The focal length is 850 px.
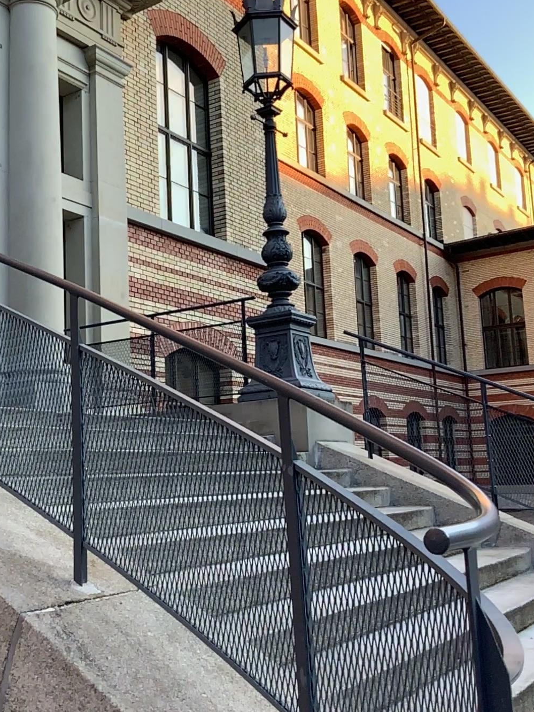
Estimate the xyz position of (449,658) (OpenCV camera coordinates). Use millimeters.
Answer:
(348, 580, 1662)

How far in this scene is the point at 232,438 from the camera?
7.69 feet

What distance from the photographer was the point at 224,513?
2346 mm

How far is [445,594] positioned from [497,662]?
51 centimetres

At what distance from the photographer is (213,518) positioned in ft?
7.81

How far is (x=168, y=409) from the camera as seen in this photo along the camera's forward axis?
2.53m

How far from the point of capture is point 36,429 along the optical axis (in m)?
2.96

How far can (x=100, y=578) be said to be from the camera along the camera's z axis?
109 inches

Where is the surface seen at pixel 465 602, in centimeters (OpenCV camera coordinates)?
(30, 37, 130)

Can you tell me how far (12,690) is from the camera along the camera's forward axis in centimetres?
246

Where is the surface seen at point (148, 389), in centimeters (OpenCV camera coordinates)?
(-37, 10, 261)

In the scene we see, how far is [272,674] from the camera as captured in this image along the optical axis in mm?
2191

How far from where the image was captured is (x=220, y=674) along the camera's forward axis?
238cm
